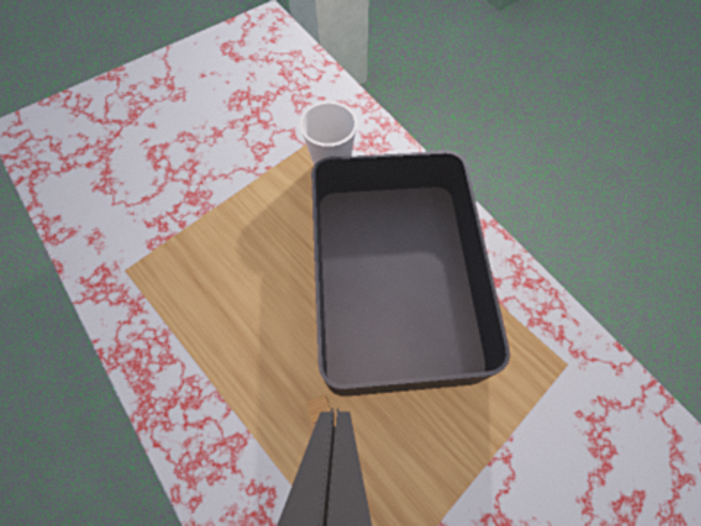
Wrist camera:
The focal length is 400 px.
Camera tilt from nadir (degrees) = 24
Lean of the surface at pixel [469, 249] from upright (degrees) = 1
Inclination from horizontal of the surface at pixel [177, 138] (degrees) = 0
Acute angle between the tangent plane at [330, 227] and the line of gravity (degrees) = 90
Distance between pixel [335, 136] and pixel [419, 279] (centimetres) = 25.7
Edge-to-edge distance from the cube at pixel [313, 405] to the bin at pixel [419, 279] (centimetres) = 0.8
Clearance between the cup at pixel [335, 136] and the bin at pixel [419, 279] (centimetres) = 0.8
